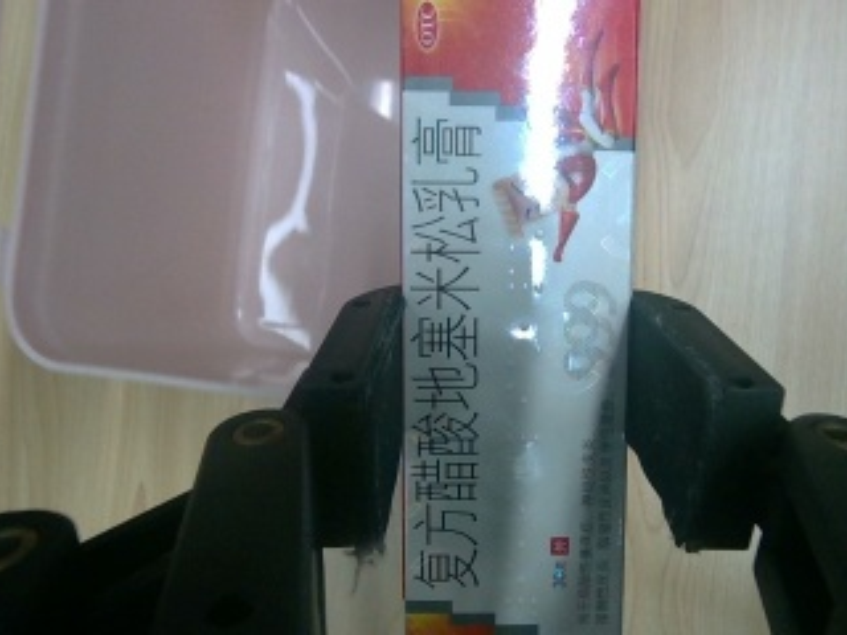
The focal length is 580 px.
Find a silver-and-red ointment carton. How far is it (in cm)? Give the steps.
Location: (517, 318)
Endpoints: (402, 316), (627, 318)
Apparent size = sqrt((627 - 402)^2 + (318 - 316)^2) = 225 px
Actual size ≈ 3.4 cm
Depth = focal length * actual size / apparent size = 580 * 3.4 / 225 = 8.8 cm
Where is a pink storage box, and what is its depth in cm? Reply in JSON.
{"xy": [168, 199], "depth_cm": 25.9}
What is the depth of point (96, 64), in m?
0.22
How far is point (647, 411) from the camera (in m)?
0.08
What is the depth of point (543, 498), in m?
0.09
